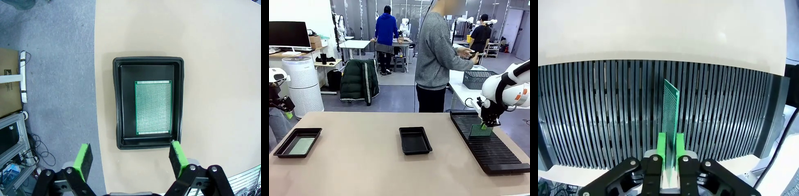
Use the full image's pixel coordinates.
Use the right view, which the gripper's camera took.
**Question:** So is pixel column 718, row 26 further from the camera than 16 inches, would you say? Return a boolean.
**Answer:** false

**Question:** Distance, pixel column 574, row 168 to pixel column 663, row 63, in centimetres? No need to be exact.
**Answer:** 26 centimetres

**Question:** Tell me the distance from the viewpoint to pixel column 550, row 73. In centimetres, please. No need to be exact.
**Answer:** 16 centimetres

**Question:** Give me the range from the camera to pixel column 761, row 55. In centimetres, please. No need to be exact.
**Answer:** 24 centimetres

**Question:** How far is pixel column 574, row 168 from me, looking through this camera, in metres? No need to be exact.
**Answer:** 0.23 metres

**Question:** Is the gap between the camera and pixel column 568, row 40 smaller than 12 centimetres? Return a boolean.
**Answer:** false

